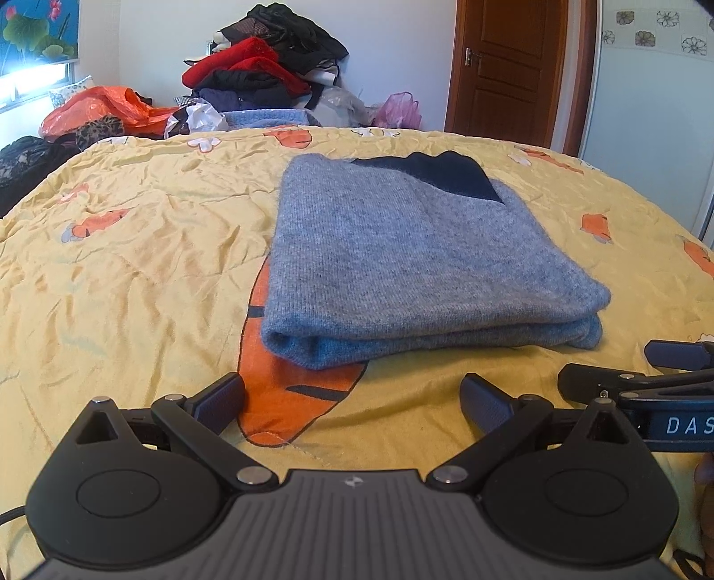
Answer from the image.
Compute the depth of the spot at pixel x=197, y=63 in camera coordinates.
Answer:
The estimated depth of the spot at pixel x=197, y=63 from the camera is 56 in.
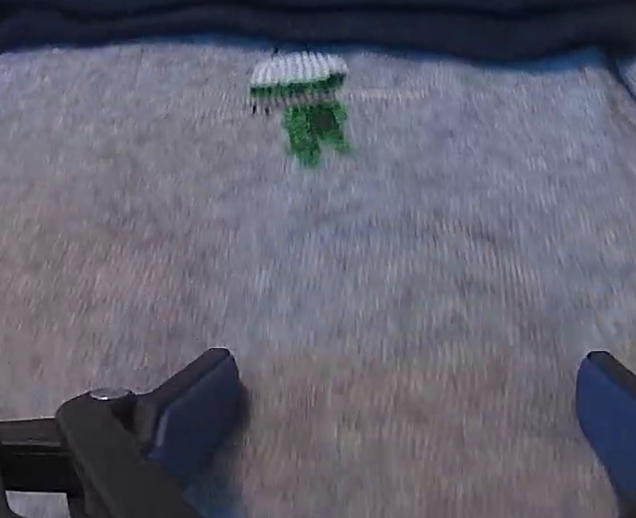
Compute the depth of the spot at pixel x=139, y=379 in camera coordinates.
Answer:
The estimated depth of the spot at pixel x=139, y=379 from the camera is 6 in.
